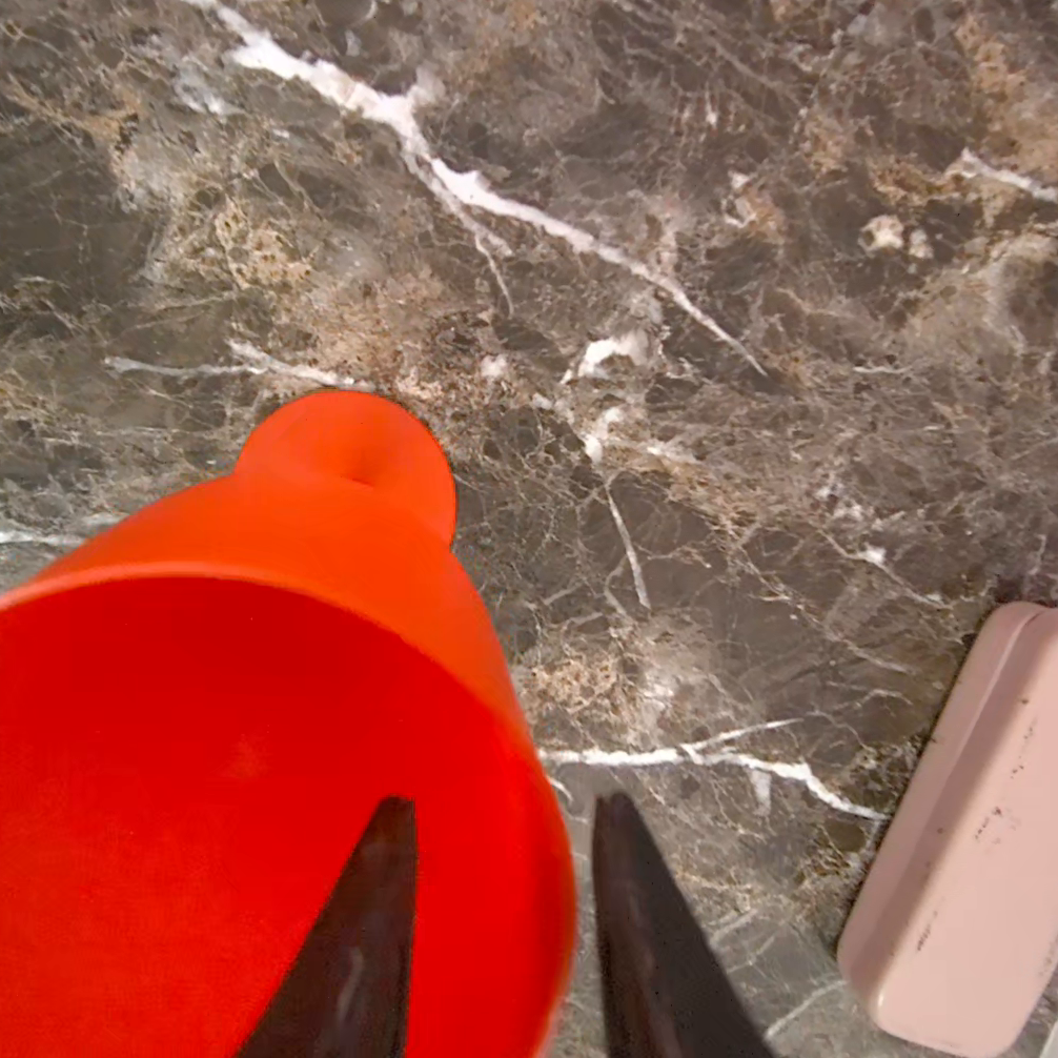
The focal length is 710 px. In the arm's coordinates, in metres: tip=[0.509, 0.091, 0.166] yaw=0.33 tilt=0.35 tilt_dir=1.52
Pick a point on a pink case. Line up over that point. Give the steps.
Pink case: at (1016, 827)
Where the gripper would land: (435, 535)
Error right in the image ≈ 0.210 m
Error up in the image ≈ -0.105 m
Image right, in the arm's axes = (cos(yaw), sin(yaw)) = (cos(0.33), sin(0.33)) = (0.946, 0.324)
Image up, in the arm's axes = (-sin(yaw), cos(yaw)) = (-0.324, 0.946)
Move = error right · image right + error up · image up = 0.210 · (0.946, 0.324) + (-0.105) · (-0.324, 0.946) = (0.233, -0.031) m
Target = tip + move = (0.509, 0.091) + (0.233, -0.031) = (0.742, 0.060) m
Length of the move = √(0.233² + (-0.031)²) = 0.235 m
Lined up before moving (within 0.02 m)? 0.235 ≥ 0.02, so no
